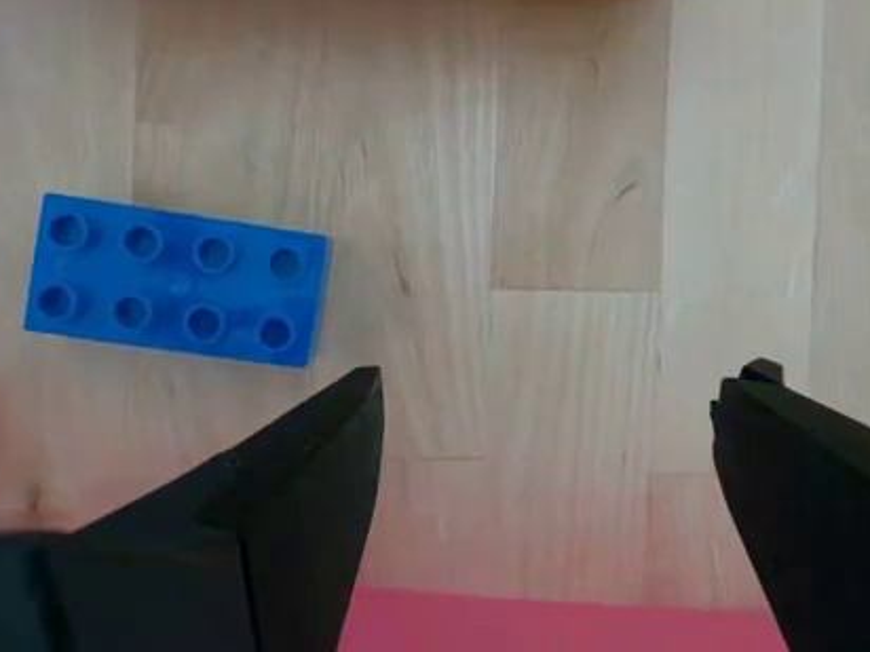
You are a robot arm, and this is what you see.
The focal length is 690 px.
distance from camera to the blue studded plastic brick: 6 inches
